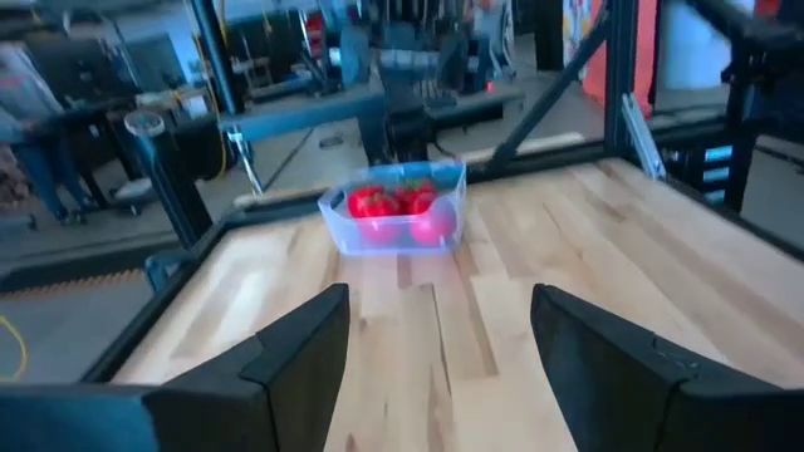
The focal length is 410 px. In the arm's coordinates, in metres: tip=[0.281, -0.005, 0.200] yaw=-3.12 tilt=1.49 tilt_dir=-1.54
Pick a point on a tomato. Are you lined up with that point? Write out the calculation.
Tomato: pixel (434, 224)
Going straight down, the gripper lands: below the picture
Offset right in the picture ≈ -0.001 m
Offset up in the picture ≈ 0.390 m
Picture right, in the arm's axes = (cos(yaw), sin(yaw)) = (cos(-3.12), sin(-3.12)) = (-1.000, -0.022)
Picture up, in the arm's axes = (-sin(yaw), cos(yaw)) = (0.022, -1.000)
Move = offset right × picture right + offset up × picture up = -0.001 × (-1.000, -0.022) + 0.390 × (0.022, -1.000) = (0.010, -0.390) m
Target = tip + move = (0.281, -0.005) + (0.010, -0.390) = (0.291, -0.395) m
Distance to move = √(0.010² + (-0.390)²) = 0.390 m
Lined up (within 0.02 m)? 0.390 ≥ 0.02, so no
